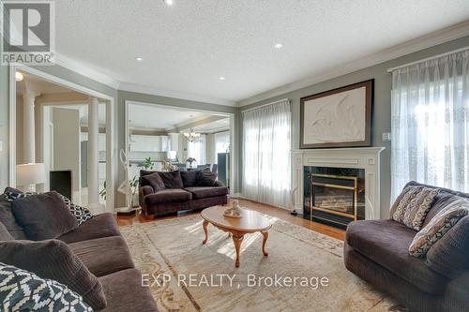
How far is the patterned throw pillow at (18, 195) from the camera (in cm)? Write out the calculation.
Opposite edges: (6, 200), (34, 192)
Real span ≈ 25.3 cm
Apparent span = √((34 − 6)² + (200 − 192)²) = 29 px
Focal length ≈ 220 px
Distance from the camera = focal length × real span / apparent span = 220 × 25.3 / 29 = 191.9 cm
